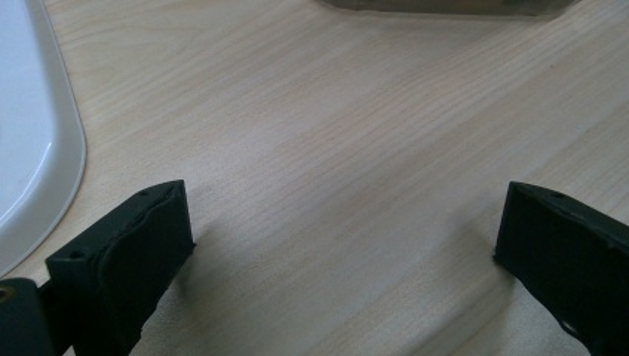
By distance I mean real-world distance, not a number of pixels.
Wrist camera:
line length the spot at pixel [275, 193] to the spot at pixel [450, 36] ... 4.1 inches.
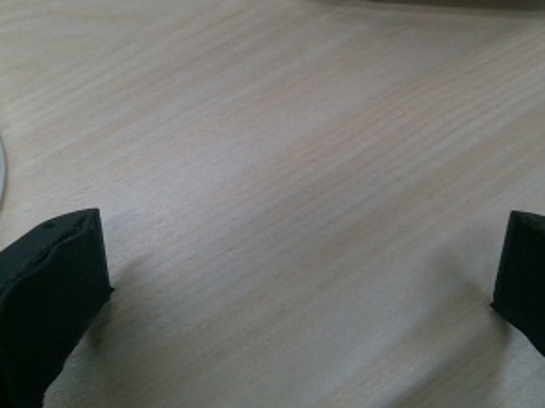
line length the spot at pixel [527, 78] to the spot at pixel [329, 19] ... 2.7 inches.
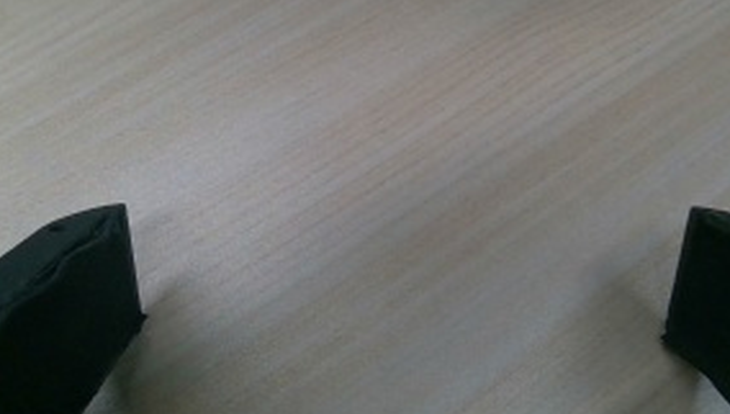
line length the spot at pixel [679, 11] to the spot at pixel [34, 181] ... 5.9 inches.
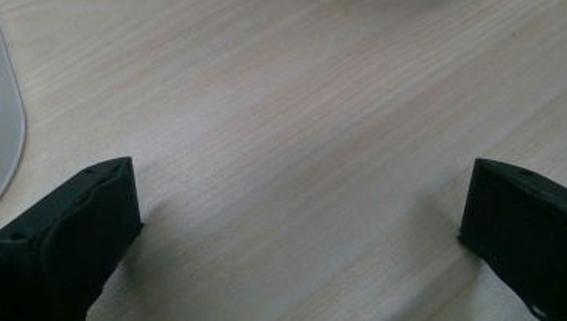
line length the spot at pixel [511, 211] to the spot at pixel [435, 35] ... 3.4 inches.
